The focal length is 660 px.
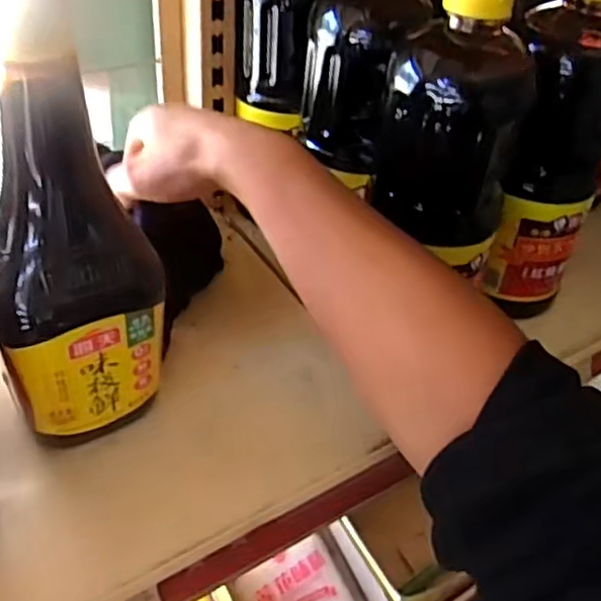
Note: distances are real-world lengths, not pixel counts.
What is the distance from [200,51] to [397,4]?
15.4 centimetres

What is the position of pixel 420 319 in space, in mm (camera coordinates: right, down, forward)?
(57, 8, 312)

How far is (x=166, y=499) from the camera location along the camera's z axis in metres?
0.38

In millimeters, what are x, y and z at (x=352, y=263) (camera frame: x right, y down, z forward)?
(26, -19, 323)

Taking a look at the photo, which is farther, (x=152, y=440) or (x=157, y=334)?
(x=152, y=440)

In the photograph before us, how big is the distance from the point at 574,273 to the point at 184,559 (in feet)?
1.74

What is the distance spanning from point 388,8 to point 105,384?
28.1 centimetres

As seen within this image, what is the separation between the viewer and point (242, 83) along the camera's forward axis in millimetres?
503

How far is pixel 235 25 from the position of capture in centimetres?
48.2

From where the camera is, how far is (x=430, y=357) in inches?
12.16

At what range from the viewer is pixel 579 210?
44.4 cm

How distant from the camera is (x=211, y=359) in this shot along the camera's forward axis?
44.6 cm

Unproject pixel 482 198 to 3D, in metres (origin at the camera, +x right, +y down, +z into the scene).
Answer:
(0.105, -0.060, 0.374)

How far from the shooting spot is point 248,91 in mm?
504

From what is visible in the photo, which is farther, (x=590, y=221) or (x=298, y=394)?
(x=590, y=221)

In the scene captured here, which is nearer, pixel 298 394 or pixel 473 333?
pixel 473 333

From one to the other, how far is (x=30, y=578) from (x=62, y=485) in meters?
0.05

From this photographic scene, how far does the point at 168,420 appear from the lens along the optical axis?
410mm

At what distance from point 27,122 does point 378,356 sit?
0.620ft

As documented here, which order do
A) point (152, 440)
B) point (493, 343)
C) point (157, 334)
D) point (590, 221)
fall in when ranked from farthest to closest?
point (590, 221) → point (152, 440) → point (157, 334) → point (493, 343)

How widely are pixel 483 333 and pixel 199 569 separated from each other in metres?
0.19

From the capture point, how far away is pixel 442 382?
1.003 feet

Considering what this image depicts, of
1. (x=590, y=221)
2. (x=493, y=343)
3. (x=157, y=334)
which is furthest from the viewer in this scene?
(x=590, y=221)
